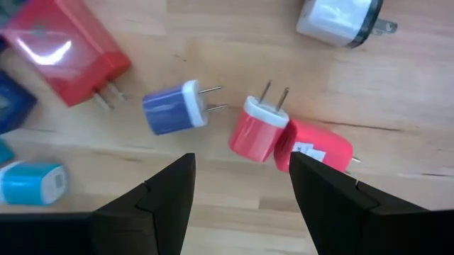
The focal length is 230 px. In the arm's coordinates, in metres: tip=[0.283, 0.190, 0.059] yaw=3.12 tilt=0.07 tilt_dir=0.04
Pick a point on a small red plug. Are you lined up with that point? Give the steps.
Small red plug: pixel (258, 130)
Going straight down, the gripper lands at: (247, 131)
Error right in the image ≈ 0.007 m
Error up in the image ≈ 0.001 m
Image right, in the arm's axes = (cos(yaw), sin(yaw)) = (cos(3.12), sin(3.12)) = (-1.000, 0.022)
Image up, in the arm's axes = (-sin(yaw), cos(yaw)) = (-0.022, -1.000)
Move = error right × image right + error up × image up = 0.007 × (-1.000, 0.022) + 0.001 × (-0.022, -1.000) = (-0.007, -0.001) m
New position = tip + move = (0.283, 0.190) + (-0.007, -0.001) = (0.276, 0.189) m
Distance to move = √((-0.007)² + (-0.001)²) = 0.007 m
Lined up (within 0.02 m)? 0.007 < 0.02, so yes
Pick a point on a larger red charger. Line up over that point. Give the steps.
Larger red charger: pixel (59, 54)
Going straight down, the gripper lands at: (247, 131)
Error right in the image ≈ -0.112 m
Error up in the image ≈ 0.048 m
Image right, in the arm's axes = (cos(yaw), sin(yaw)) = (cos(3.12), sin(3.12)) = (-1.000, 0.022)
Image up, in the arm's axes = (-sin(yaw), cos(yaw)) = (-0.022, -1.000)
Move = error right × image right + error up × image up = -0.112 × (-1.000, 0.022) + 0.048 × (-0.022, -1.000) = (0.111, -0.050) m
New position = tip + move = (0.283, 0.190) + (0.111, -0.050) = (0.394, 0.140) m
Distance to move = √(0.111² + (-0.050)²) = 0.122 m
Lined up already (within 0.02 m)? 0.122 ≥ 0.02, so no
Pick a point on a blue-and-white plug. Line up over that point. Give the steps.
Blue-and-white plug: pixel (172, 107)
Going straight down, the gripper lands at: (247, 131)
Error right in the image ≈ -0.046 m
Error up in the image ≈ 0.016 m
Image right, in the arm's axes = (cos(yaw), sin(yaw)) = (cos(3.12), sin(3.12)) = (-1.000, 0.022)
Image up, in the arm's axes = (-sin(yaw), cos(yaw)) = (-0.022, -1.000)
Move = error right × image right + error up × image up = -0.046 × (-1.000, 0.022) + 0.016 × (-0.022, -1.000) = (0.046, -0.017) m
New position = tip + move = (0.283, 0.190) + (0.046, -0.017) = (0.329, 0.173) m
Distance to move = √(0.046² + (-0.017)²) = 0.049 m
Lined up already (within 0.02 m)? 0.049 ≥ 0.02, so no
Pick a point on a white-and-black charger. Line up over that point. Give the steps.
White-and-black charger: pixel (333, 18)
Going straight down, the gripper lands at: (247, 131)
Error right in the image ≈ 0.045 m
Error up in the image ≈ 0.066 m
Image right, in the arm's axes = (cos(yaw), sin(yaw)) = (cos(3.12), sin(3.12)) = (-1.000, 0.022)
Image up, in the arm's axes = (-sin(yaw), cos(yaw)) = (-0.022, -1.000)
Move = error right × image right + error up × image up = 0.045 × (-1.000, 0.022) + 0.066 × (-0.022, -1.000) = (-0.046, -0.065) m
New position = tip + move = (0.283, 0.190) + (-0.046, -0.065) = (0.237, 0.125) m
Distance to move = √((-0.046)² + (-0.065)²) = 0.080 m
Lined up already (within 0.02 m)? 0.080 ≥ 0.02, so no
